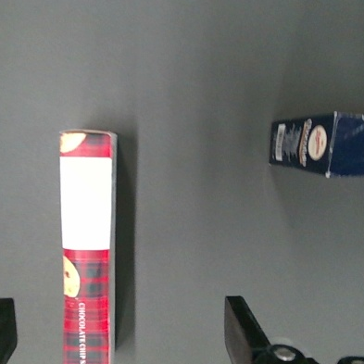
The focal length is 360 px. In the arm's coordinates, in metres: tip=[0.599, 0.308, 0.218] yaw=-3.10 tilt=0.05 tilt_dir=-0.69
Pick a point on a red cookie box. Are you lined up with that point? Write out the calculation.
Red cookie box: pixel (86, 269)
Where the gripper would land: (138, 206)
Error right in the image ≈ -0.038 m
Error up in the image ≈ -0.034 m
Image right, in the arm's axes = (cos(yaw), sin(yaw)) = (cos(-3.10), sin(-3.10)) = (-0.999, -0.042)
Image up, in the arm's axes = (-sin(yaw), cos(yaw)) = (0.042, -0.999)
Move = error right × image right + error up × image up = -0.038 × (-0.999, -0.042) + (-0.034) × (0.042, -0.999) = (0.037, 0.036) m
New position = tip + move = (0.599, 0.308) + (0.037, 0.036) = (0.636, 0.344) m
Distance to move = √(0.037² + 0.036²) = 0.052 m
Lined up (within 0.02 m)? 0.052 ≥ 0.02, so no
